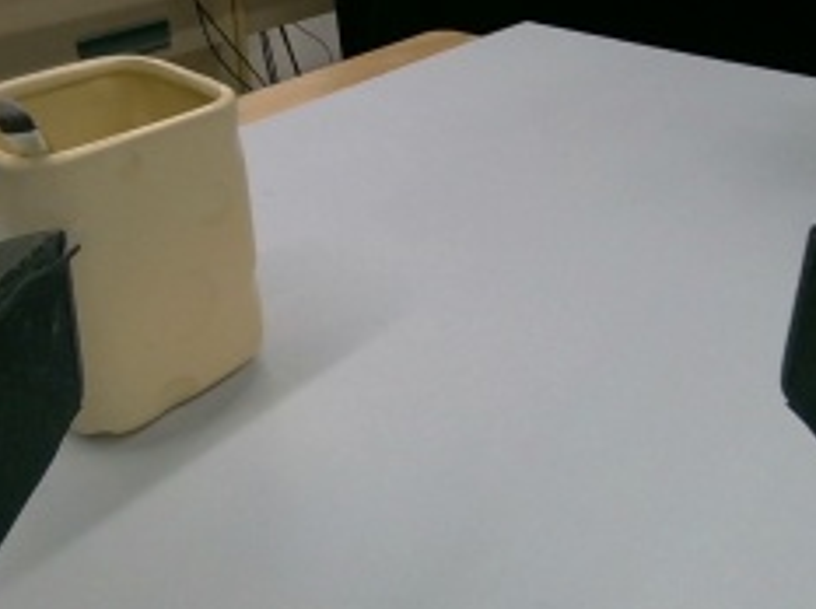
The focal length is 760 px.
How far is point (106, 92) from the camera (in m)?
0.29
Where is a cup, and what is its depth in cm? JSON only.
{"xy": [131, 180], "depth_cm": 22.6}
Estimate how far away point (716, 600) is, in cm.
20.4
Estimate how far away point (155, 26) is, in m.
1.61
